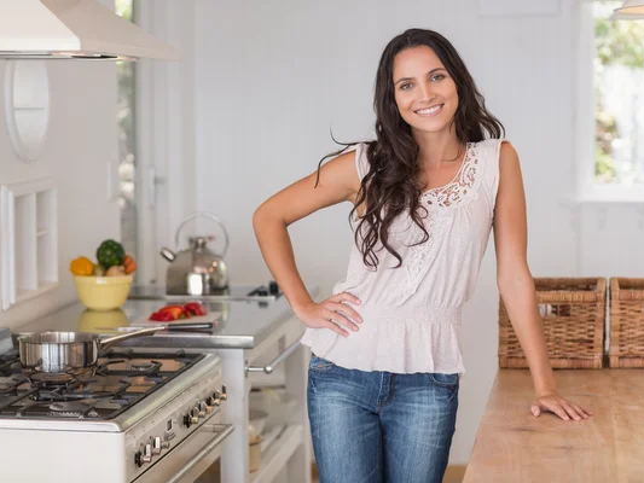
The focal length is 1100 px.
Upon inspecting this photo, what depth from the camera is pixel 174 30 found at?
14.9 feet

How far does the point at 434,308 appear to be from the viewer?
2252 millimetres

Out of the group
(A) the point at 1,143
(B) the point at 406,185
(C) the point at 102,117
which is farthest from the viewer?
(C) the point at 102,117

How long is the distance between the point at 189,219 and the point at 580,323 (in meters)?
1.65

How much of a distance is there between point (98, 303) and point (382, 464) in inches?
53.6

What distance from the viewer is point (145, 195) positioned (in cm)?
450

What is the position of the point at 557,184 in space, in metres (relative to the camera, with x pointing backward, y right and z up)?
(-4.53, 0.97, 0.24)

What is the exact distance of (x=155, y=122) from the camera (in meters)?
4.54

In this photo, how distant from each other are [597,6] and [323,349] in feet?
8.92

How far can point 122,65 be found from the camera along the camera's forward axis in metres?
4.31

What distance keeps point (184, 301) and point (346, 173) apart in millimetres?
1425

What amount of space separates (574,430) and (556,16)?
277 centimetres

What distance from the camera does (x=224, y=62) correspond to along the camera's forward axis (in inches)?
186

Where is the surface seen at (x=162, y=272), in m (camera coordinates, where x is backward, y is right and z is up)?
(-4.58, -0.66, -0.13)

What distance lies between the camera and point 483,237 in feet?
7.35

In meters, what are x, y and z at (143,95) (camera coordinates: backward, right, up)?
(-4.50, -0.73, 0.59)

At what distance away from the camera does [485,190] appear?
2.24 m

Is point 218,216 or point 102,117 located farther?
point 218,216

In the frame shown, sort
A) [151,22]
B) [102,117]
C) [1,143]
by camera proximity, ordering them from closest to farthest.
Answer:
[1,143] → [102,117] → [151,22]

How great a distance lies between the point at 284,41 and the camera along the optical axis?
466cm

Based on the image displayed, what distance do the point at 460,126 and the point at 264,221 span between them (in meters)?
0.50

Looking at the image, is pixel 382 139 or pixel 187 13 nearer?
pixel 382 139

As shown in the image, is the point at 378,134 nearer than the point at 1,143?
Yes
